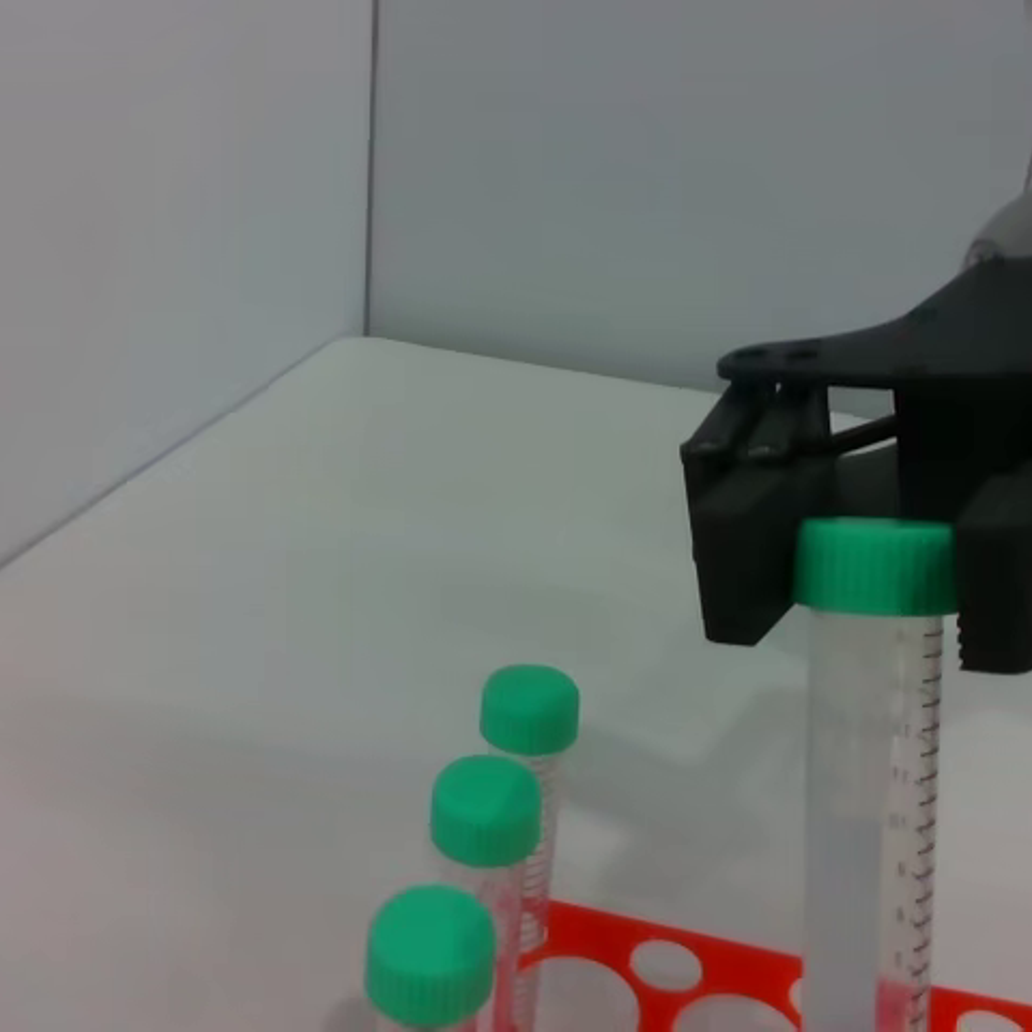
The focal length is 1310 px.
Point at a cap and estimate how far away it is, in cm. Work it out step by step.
Pixel: (431, 940)
Edge pixels: (366, 956), (493, 956)
Size in pixels = 493 − 366 = 127 px
Physical size ≈ 2.0 cm
Depth = focal length × physical size / size in pixels = 1310 × 2.0 / 127 = 20.6 cm
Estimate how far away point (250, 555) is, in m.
0.56
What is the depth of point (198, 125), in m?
0.61
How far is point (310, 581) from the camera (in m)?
0.55
